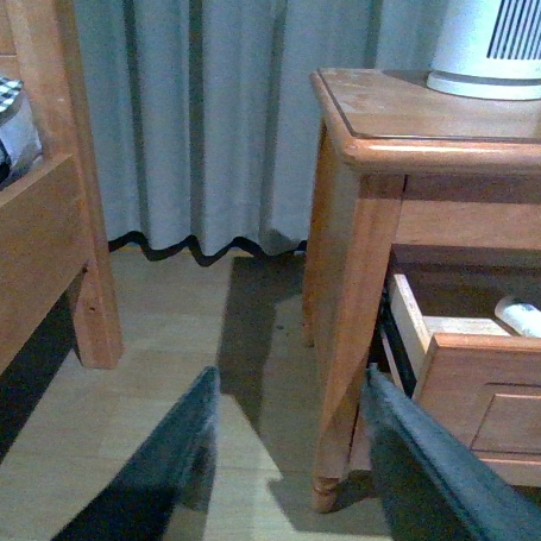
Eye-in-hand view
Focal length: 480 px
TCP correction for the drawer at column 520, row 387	17.5 cm to the right, 14.7 cm down
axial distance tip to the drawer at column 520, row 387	16.2 cm
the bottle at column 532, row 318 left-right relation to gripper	right
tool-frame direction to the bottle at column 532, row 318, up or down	down
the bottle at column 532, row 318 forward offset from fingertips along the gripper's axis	25.6 cm
